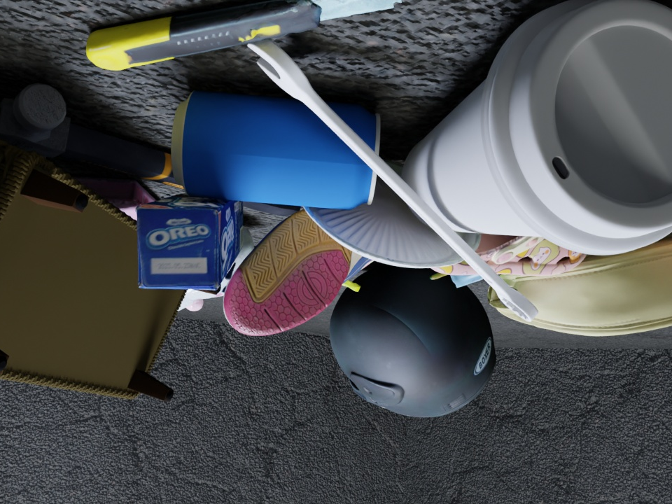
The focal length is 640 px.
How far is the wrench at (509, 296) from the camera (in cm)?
43.1
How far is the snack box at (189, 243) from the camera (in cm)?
52.8
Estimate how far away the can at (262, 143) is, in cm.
48.2
